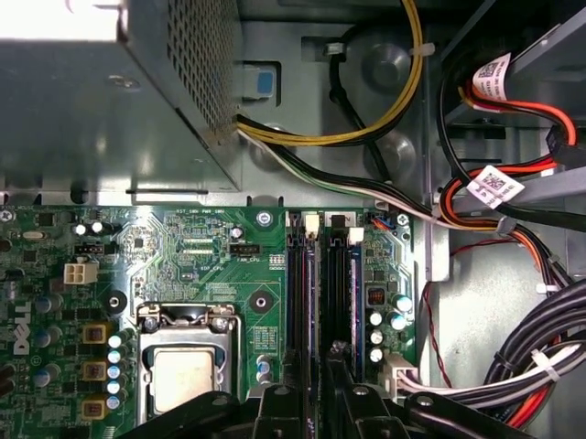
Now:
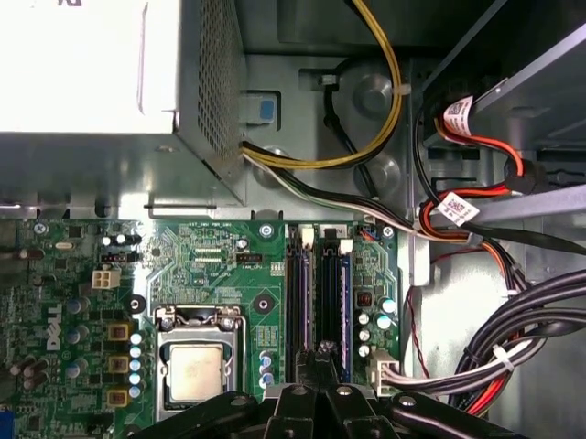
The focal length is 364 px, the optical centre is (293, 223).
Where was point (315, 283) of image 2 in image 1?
[320, 277]
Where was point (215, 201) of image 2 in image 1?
[206, 185]
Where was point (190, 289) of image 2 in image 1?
[178, 285]
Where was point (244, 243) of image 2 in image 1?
[238, 232]
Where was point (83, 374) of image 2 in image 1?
[55, 382]
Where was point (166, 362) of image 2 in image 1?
[149, 368]
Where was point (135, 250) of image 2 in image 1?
[114, 240]
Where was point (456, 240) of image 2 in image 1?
[482, 228]
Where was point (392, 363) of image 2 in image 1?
[409, 370]
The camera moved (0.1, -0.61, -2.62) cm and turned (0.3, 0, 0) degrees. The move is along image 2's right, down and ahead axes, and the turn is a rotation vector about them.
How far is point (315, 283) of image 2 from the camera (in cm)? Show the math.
In image 1: (320, 277)
Lens distortion: small
With the camera's turn undone = (320, 277) rotated by (-0.3, 0, 0) degrees = (320, 279)
Parallax in x = 320 − 315 = 5 px, too small to triangulate
Depth ≈ 20.8 cm
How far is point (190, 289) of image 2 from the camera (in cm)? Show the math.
In image 1: (178, 285)
Lens distortion: small
With the camera's turn undone = (178, 285) rotated by (-0.3, 0, 0) degrees = (178, 287)
Parallax in x = 178 − 190 = -12 px
Pixels from centre = 178 − 293 = -115 px
Depth = (focal length × move right − pixels from centre × move ahead) / parallax = (364 × 0.1 − (-115) × (-2.62)) / (-12) = (36.4 − 301.3) / (-12) = -264.9 / (-12) = 22.1 cm
